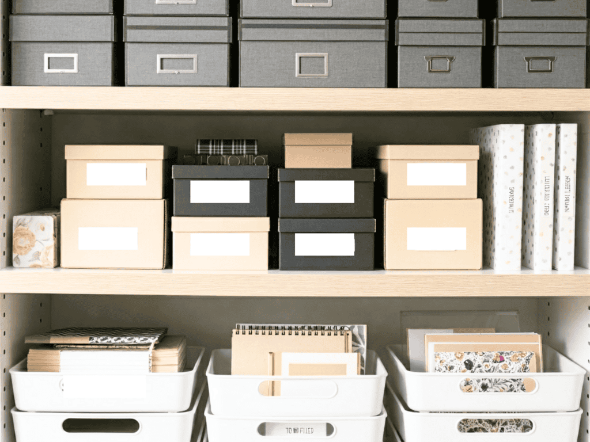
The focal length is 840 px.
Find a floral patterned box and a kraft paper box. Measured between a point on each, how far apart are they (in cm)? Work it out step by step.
Floral patterned box: at (37, 239), depth ~ 169.9 cm
Kraft paper box: at (118, 171), depth ~ 170.0 cm
Difference in the image plane ~ 21.3 cm
Depth difference = 170.0 - 169.9 = 0.1 cm
Total distance = sqrt(difference in the image plane**2 + depth difference**2) = sqrt(21.3**2 + 0.1**2) = 21.3 cm
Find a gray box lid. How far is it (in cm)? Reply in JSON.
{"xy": [313, 29], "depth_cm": 163.5}
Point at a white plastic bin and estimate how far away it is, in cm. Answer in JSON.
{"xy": [454, 398], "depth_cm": 166.2}
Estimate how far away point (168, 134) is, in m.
1.975
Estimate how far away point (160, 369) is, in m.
1.718
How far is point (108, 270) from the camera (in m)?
1.687
